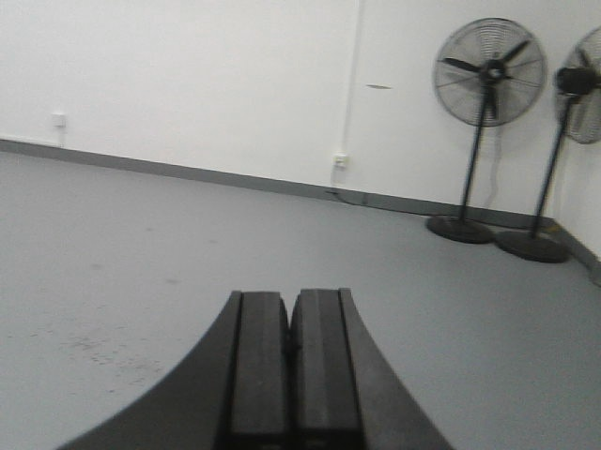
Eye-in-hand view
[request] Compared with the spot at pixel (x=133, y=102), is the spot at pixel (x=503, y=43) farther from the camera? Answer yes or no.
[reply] No
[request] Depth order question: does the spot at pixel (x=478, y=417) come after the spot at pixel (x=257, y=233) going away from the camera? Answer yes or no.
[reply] No
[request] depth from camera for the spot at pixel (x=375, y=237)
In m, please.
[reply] 2.7 m
